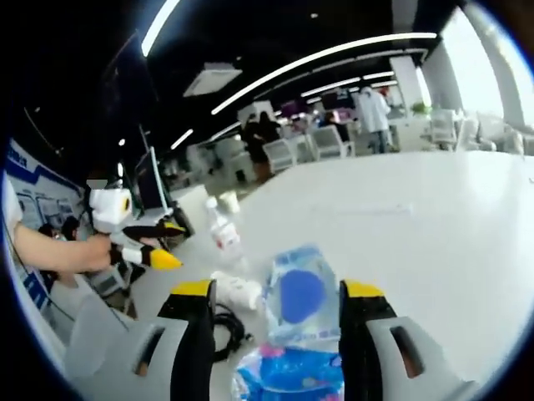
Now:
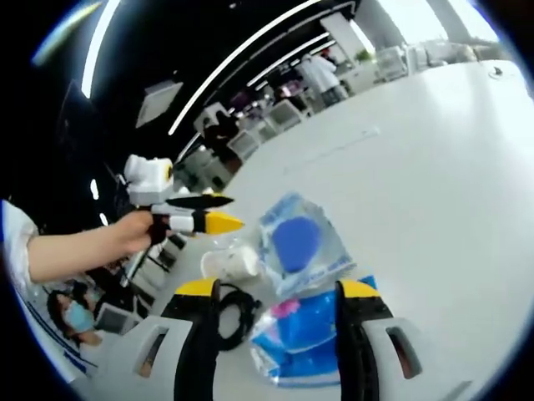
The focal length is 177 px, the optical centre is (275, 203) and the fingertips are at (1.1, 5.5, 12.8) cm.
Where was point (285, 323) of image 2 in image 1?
[268, 363]
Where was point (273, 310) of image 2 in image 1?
[261, 349]
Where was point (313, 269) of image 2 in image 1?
[308, 329]
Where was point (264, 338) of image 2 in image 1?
[245, 370]
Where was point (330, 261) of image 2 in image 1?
[324, 328]
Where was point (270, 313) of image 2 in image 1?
[258, 351]
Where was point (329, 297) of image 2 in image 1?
[312, 357]
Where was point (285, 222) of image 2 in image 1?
[297, 271]
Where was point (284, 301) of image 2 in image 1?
[273, 345]
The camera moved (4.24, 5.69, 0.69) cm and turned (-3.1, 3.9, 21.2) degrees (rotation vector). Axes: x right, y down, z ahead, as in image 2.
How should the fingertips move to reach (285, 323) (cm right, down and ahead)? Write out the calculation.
In image 1: (268, 363)
Lens distortion: too large to triangulate
Depth by eye ≈ 16.2 cm
Right of the camera ≈ 1.1 cm
Down from the camera ≈ 13.2 cm
From the fingertips = (right, down, depth) - fingertips = (1.1, 13.2, 16.2) - (1.1, 5.5, 12.8) = (0.0, 7.7, 3.4) cm
Would the fingertips close on that exact spot? no
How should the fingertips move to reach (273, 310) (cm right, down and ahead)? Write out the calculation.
In image 1: (261, 349)
Lens distortion: too large to triangulate
Depth by eye ≈ 18.5 cm
Right of the camera ≈ -0.3 cm
Down from the camera ≈ 12.8 cm
From the fingertips = (right, down, depth) - fingertips = (-0.3, 12.8, 18.5) - (1.1, 5.5, 12.8) = (-1.4, 7.3, 5.7) cm
Would the fingertips close on that exact spot? no
